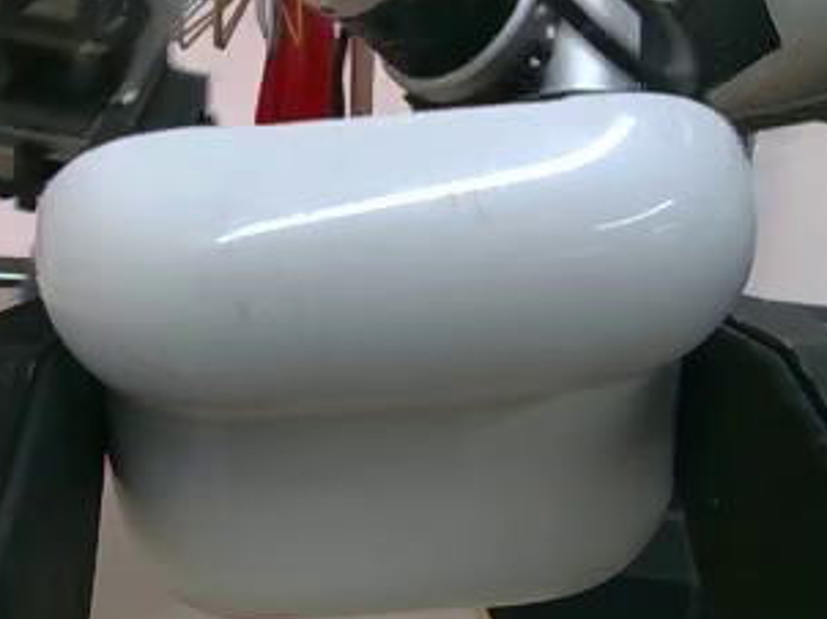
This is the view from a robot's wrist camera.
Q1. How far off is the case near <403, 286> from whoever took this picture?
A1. 3 inches.

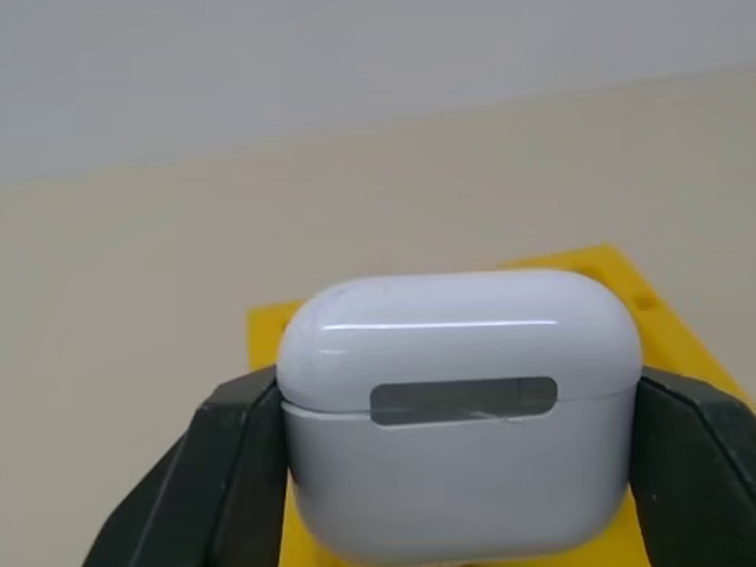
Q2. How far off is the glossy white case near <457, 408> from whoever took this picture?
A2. 3 inches.

